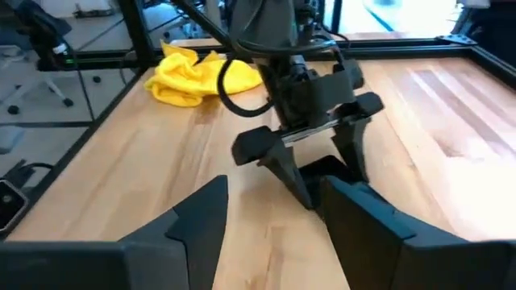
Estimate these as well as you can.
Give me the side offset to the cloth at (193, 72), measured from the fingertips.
13.0 centimetres left
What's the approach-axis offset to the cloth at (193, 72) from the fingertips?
Roughly 42.2 centimetres
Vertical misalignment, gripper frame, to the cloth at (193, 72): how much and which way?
0.8 centimetres up
